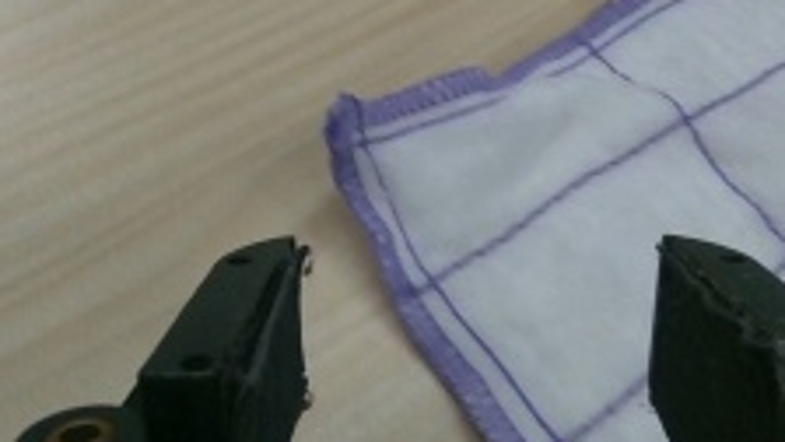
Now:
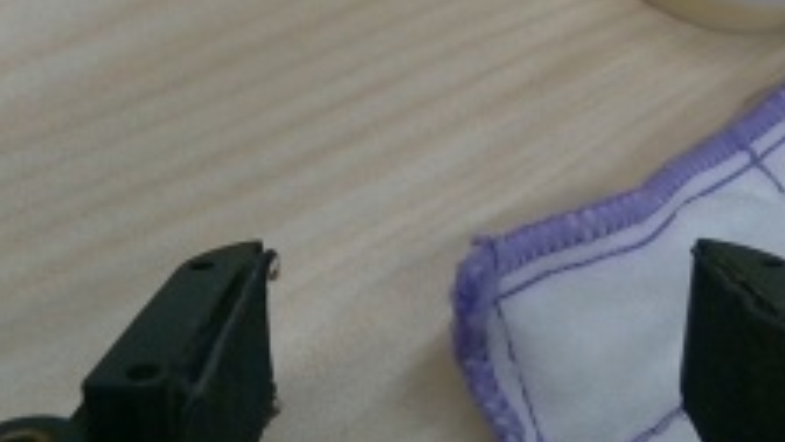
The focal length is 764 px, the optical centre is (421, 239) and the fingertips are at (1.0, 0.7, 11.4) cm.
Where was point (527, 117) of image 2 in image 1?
[405, 33]
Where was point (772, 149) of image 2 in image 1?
[608, 43]
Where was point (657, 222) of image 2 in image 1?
[503, 92]
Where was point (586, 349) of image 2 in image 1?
[442, 179]
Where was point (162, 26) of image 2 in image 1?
out of view
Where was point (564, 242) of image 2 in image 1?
[421, 104]
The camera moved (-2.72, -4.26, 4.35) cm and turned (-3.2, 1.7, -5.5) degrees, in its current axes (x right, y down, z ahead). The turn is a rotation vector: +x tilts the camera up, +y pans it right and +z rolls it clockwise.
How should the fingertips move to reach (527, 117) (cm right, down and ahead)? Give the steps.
Match in image 1: (405, 33)
Lens distortion: small
Without the rotation = (405, 33) rotated by (3.2, -1.7, 5.5) degrees = (404, -15)
Disparity in y = -15 − 117 = -132 px
Pixels from centre = -15 − 239 = -254 px
Depth = (focal length × move down − pixels from centre × move ahead) / disparity = (764 × (-4.26) − (-254) × 4.35) / (-132) = (-3254.64 − (-1104.9)) / (-132) = -2149.74 / (-132) = 16.3 cm
Right of the camera = (x − centre x) × depth / focal length = (527 − 421) × 16.3 / 764 = 2.3 cm
Down from the camera = (y − centre y) × depth / focal length = (117 − 239) × 16.3 / 764 = -2.6 cm
Offset = (right, down, depth) − fingertips = (2.3, -2.6, 16.3) − (1.0, 0.7, 11.4) = (1.3, -3.3, 4.9) cm
Is that point where the fingertips would close? no
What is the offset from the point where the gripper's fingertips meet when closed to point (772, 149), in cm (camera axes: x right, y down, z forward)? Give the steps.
Match in image 1: (608, 43)
Lens distortion: small
Without the rotation = (608, 43) rotated by (3.2, -1.7, 5.5) degrees = (607, 17)
Disparity in x = 607 − 772 = -165 px
Pixels from centre = 607 − 421 = 186 px
Depth = (focal length × move right − pixels from centre × move ahead) / disparity = (764 × (-2.72) − 186 × 4.35) / (-165) = (-2078.08 − 809.1) / (-165) = -2887.18 / (-165) = 17.5 cm
Right of the camera = (x − centre x) × depth / focal length = (772 − 421) × 17.5 / 764 = 8.0 cm
Down from the camera = (y − centre y) × depth / focal length = (149 − 239) × 17.5 / 764 = -2.1 cm
Offset = (right, down, depth) − fingertips = (8.0, -2.1, 17.5) − (1.0, 0.7, 11.4) = (7.0, -2.8, 6.1) cm
Is that point where the fingertips would close? no
